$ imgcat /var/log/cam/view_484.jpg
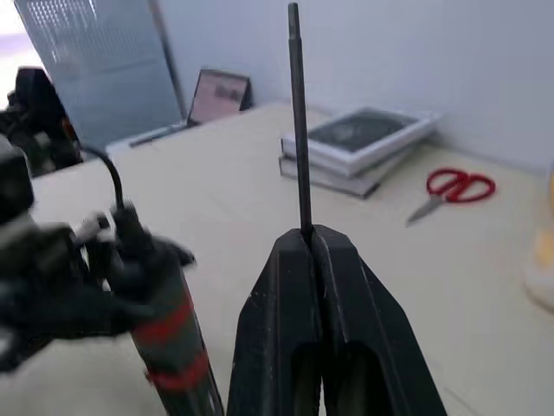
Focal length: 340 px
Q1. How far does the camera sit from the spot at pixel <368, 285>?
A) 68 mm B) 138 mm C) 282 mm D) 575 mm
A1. A

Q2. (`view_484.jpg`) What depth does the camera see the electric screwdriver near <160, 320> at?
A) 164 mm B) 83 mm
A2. A

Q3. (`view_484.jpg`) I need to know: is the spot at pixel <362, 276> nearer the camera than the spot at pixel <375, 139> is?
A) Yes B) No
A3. A

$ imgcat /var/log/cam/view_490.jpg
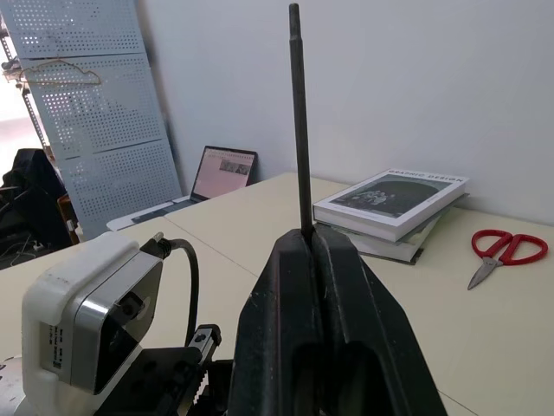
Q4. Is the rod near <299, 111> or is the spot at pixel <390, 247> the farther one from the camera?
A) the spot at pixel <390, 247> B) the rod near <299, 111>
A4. A

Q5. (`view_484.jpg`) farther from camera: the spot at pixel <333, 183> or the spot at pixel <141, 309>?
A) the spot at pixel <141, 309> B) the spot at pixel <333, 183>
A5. B

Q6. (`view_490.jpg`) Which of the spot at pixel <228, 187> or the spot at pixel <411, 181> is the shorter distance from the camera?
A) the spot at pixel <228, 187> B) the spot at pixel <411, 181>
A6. B

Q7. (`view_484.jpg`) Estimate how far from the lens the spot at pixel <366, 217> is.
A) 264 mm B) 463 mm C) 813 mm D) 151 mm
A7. B

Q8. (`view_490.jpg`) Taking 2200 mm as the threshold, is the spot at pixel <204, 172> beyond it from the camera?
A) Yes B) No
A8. B

